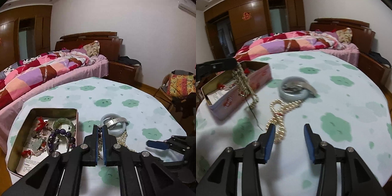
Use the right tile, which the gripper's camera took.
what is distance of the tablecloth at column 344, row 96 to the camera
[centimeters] about 18.9 cm
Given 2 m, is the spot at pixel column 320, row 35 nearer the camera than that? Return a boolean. true
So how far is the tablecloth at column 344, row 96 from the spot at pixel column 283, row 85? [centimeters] about 14.3 cm
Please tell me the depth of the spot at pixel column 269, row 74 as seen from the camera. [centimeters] about 25.8 cm
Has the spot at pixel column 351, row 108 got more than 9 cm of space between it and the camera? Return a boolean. true
